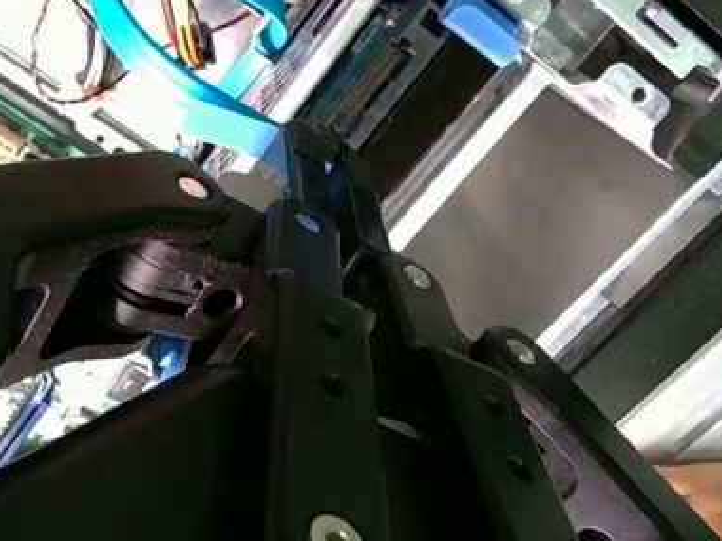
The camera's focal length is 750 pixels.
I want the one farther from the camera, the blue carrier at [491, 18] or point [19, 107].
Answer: point [19, 107]
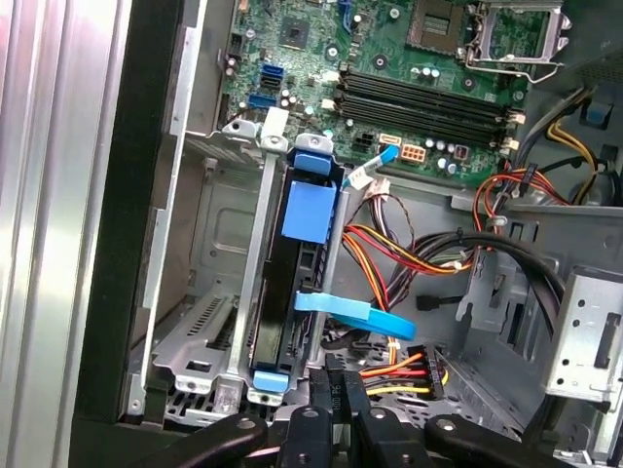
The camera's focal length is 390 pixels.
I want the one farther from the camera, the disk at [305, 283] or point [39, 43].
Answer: point [39, 43]
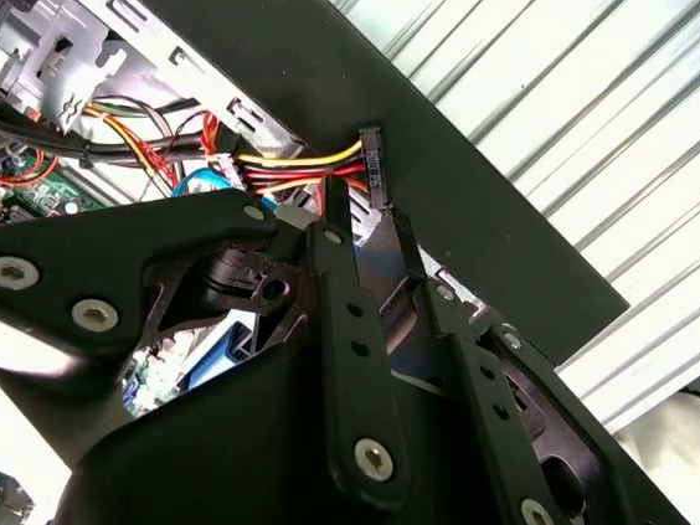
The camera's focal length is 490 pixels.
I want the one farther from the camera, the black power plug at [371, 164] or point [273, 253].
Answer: black power plug at [371, 164]
